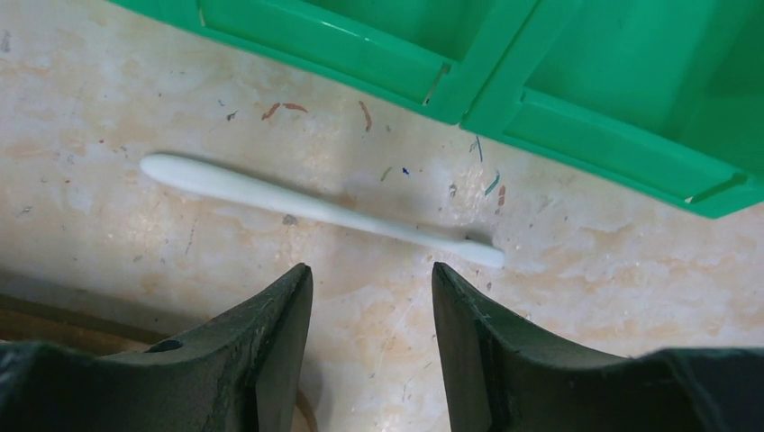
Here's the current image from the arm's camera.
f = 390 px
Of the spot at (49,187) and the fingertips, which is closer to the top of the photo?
the spot at (49,187)

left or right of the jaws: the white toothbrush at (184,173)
left

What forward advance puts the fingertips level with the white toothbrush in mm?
61

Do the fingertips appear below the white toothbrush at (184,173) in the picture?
yes

